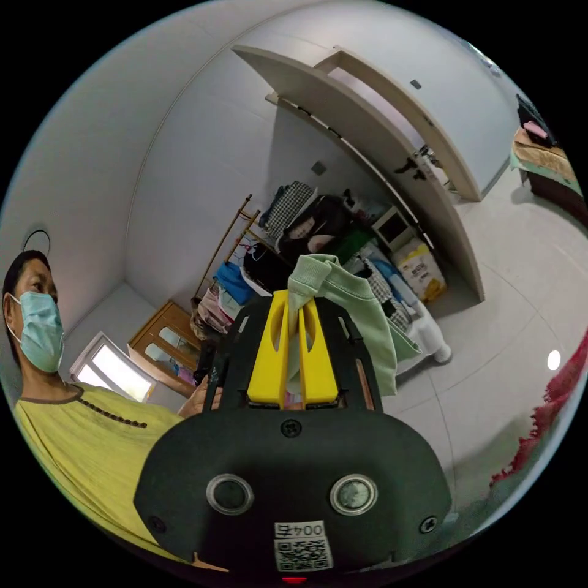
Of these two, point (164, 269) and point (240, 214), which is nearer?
point (240, 214)

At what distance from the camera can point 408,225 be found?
3.720 feet

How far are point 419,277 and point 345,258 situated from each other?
0.680 meters

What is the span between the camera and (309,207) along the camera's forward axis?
1111mm

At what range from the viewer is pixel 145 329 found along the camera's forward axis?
93.78 inches

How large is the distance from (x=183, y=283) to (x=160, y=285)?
630 mm

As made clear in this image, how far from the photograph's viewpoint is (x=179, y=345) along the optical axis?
2.803 meters

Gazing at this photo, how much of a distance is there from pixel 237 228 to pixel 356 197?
1357 millimetres

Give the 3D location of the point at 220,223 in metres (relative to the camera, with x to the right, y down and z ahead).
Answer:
(-0.905, -0.935, 1.871)

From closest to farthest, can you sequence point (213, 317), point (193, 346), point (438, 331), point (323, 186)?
1. point (438, 331)
2. point (323, 186)
3. point (213, 317)
4. point (193, 346)

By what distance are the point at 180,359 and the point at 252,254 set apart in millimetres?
2555

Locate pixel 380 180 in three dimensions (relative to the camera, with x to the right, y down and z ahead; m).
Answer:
(0.838, -1.166, 1.307)

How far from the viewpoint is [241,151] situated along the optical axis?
1.348 m

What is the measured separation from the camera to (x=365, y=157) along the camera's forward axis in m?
1.142

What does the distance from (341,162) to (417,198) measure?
0.813 m

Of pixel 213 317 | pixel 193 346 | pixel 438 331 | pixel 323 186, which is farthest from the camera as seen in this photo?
pixel 193 346

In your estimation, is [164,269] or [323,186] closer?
[323,186]

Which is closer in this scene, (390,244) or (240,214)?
(390,244)

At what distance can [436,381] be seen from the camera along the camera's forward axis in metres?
0.799

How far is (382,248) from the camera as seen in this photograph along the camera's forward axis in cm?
130.0

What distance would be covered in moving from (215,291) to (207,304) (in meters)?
0.336

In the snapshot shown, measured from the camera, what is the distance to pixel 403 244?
3.984 feet

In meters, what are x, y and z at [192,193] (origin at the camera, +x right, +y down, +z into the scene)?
(-1.250, -1.308, 1.641)
